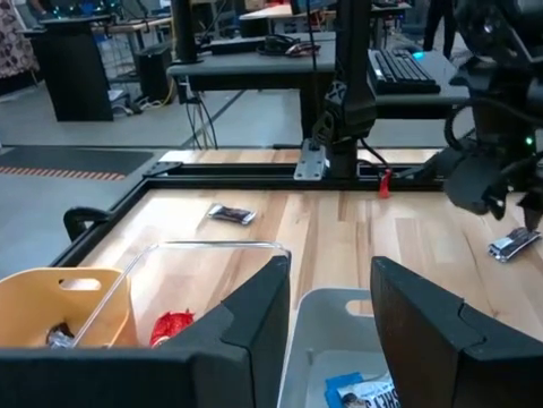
how far forward must the claw go to be level with the yellow bin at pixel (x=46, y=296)
Give it in cm. A rough figure will do. Tell me briefly.
Answer:
24 cm along the approach axis.
how do i move the hand so it points straight at the yellow bin, left/right and up/down
Give it in cm. A rough figure will do. Tell me briefly.
Answer:
That's 28 cm left and 17 cm down.
